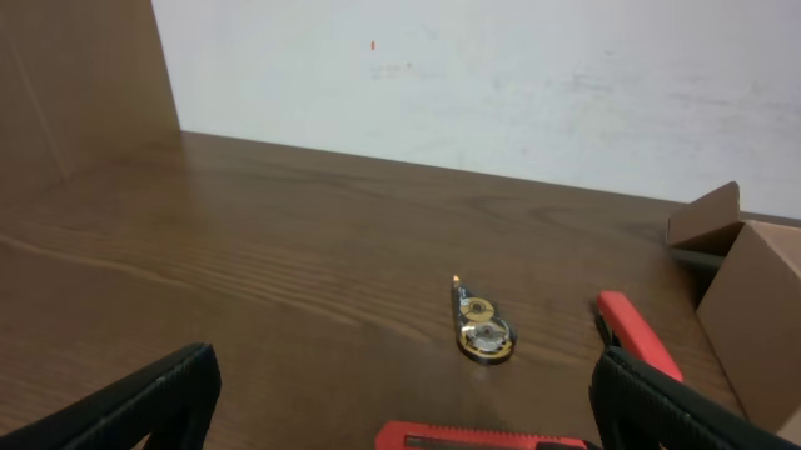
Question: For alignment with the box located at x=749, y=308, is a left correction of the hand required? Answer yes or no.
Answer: no

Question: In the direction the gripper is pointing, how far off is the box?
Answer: That'd be 6.8 inches.

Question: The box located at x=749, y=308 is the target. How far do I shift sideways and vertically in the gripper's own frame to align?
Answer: Move the gripper 10.2 inches right and 4.6 inches down.

